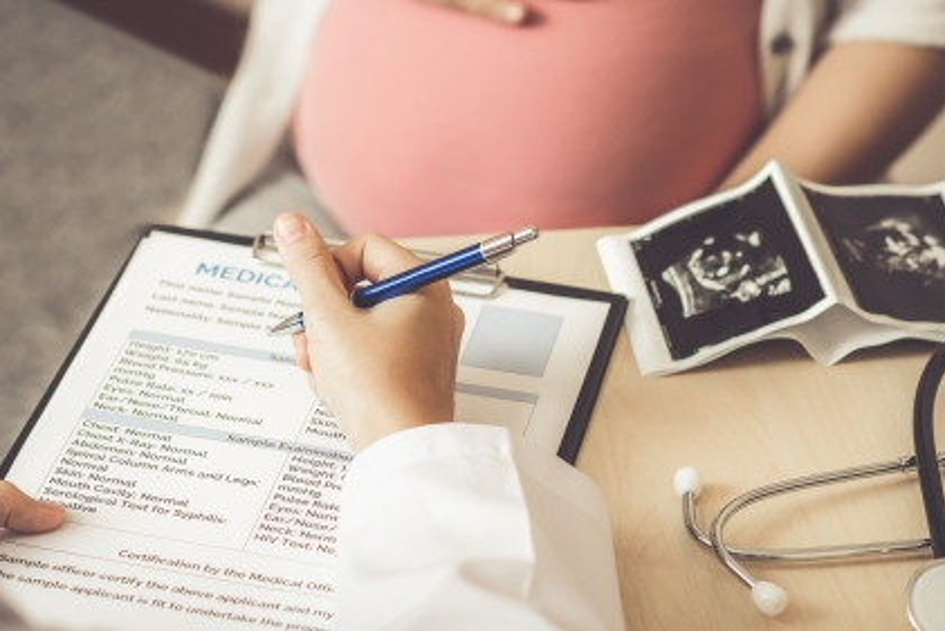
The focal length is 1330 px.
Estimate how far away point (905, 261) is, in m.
0.603
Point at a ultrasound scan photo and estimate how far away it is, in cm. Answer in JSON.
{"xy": [901, 257], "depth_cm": 60.4}
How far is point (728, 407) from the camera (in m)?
0.558
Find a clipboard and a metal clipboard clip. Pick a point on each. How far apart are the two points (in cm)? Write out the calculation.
Clipboard: pixel (468, 288), depth ≈ 59.5 cm
Metal clipboard clip: pixel (456, 284), depth ≈ 59.6 cm
Gap across the image ≈ 0.5 cm
Depth gap = 59.6 − 59.5 = 0.1 cm
Distance = √(gap across the image² + depth gap²) = √(0.5² + 0.1²) = 0.5 cm
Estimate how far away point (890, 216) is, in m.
0.620
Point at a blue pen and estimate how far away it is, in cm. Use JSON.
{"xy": [425, 275], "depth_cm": 52.7}
